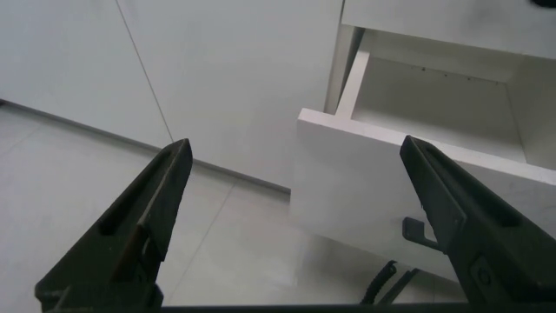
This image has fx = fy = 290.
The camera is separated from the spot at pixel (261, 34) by 36.9 centimetres.
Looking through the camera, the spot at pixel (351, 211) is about 29.4 centimetres away.
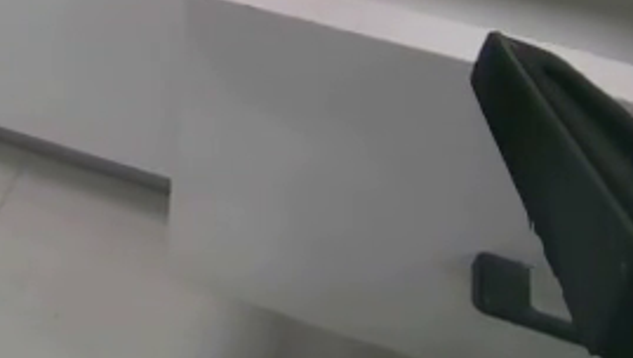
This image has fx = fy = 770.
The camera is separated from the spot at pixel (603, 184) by 10.4 centimetres.
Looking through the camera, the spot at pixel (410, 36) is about 22.2 centimetres away.
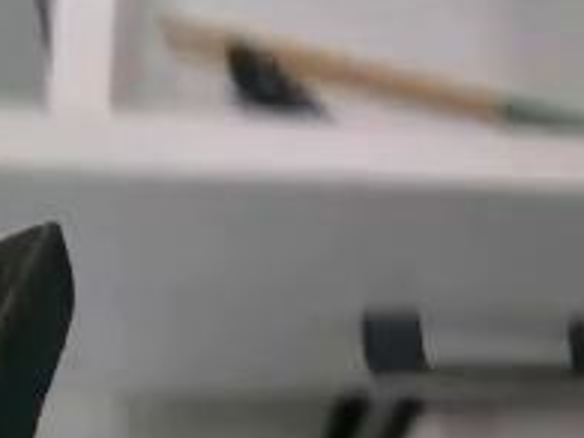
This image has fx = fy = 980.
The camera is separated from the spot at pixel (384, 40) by 39.9 centimetres.
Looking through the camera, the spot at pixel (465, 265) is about 25.8 centimetres away.
